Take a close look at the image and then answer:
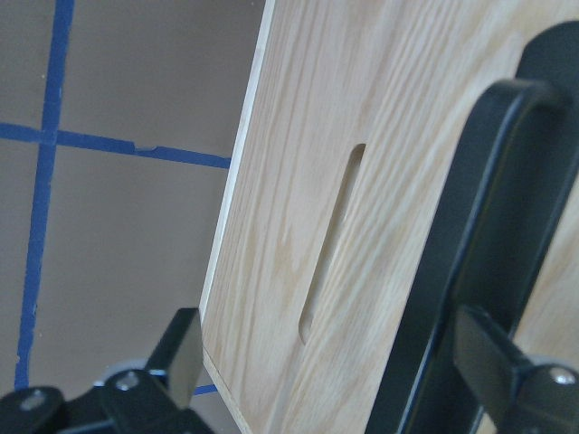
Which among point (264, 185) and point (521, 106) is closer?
point (521, 106)

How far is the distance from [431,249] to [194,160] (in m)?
0.242

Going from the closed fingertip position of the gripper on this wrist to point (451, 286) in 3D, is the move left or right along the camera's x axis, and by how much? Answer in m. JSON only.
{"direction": "right", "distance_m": 0.036}

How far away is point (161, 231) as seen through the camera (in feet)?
1.127

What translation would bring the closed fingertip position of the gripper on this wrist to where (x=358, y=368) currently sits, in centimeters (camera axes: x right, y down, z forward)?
(1.9, 3.7, 5.1)

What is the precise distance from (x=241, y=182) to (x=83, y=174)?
11.2 cm

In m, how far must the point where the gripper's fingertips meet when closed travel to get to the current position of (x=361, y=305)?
0.055

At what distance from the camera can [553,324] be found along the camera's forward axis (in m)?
0.141

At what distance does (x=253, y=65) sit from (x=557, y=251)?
25.7cm

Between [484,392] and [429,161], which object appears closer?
[484,392]

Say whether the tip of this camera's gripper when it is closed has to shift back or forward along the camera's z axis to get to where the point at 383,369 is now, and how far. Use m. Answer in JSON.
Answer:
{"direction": "forward", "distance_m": 0.038}

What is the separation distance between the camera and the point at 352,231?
0.717 ft

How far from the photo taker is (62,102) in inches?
10.85

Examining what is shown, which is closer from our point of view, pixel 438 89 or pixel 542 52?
pixel 542 52

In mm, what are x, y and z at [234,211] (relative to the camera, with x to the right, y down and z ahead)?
(-50, -4, 338)

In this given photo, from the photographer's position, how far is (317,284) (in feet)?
0.800

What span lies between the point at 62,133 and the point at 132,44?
0.247 ft

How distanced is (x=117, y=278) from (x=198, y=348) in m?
0.229

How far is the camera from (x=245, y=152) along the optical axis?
32.9cm

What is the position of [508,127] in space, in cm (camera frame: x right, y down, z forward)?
(5.9, -2.5, 11.7)

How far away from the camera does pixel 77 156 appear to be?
0.292m

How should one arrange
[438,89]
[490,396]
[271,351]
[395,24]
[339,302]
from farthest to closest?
[271,351]
[339,302]
[395,24]
[438,89]
[490,396]

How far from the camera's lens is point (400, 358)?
14.5 centimetres

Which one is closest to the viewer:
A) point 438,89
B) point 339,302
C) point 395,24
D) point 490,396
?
point 490,396

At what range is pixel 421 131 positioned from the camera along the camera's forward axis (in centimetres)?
18.6

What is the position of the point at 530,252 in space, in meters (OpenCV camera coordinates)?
(0.072, 0.011, 0.130)

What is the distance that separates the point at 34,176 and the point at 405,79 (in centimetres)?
24.5
